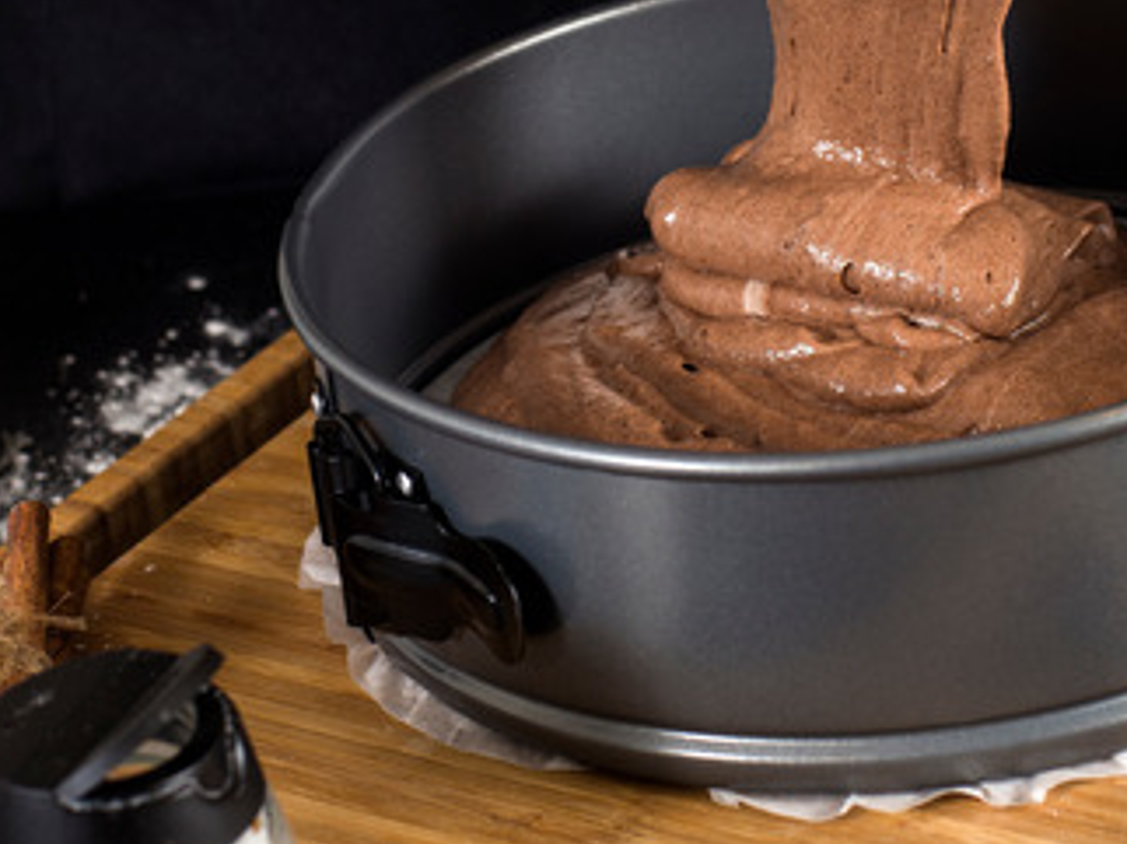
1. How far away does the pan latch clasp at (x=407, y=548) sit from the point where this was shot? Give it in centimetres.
The depth is 78.5 centimetres.
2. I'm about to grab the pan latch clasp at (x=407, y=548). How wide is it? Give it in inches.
I'd say 1.0 inches.
